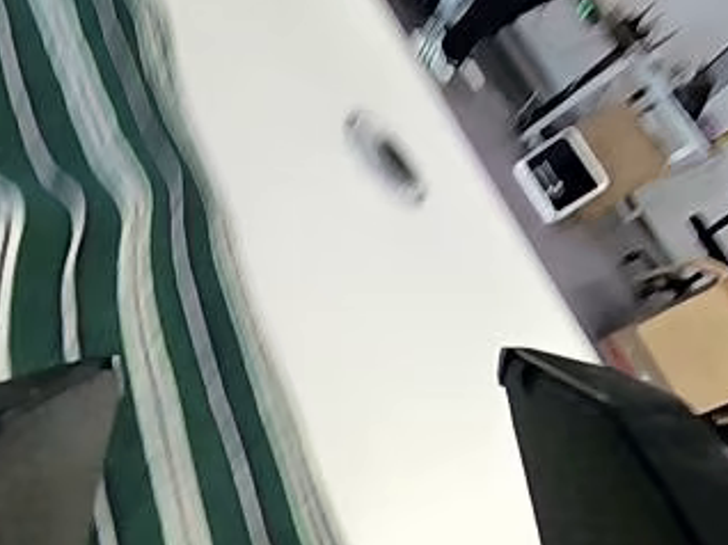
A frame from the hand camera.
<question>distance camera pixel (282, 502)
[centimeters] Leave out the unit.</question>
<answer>18.7</answer>
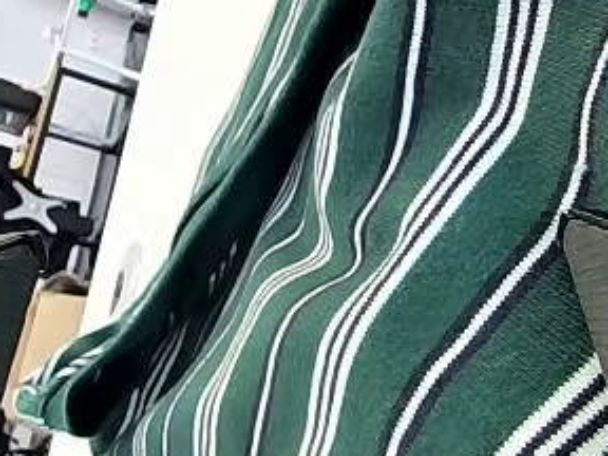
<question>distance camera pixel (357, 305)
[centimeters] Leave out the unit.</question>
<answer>13.5</answer>
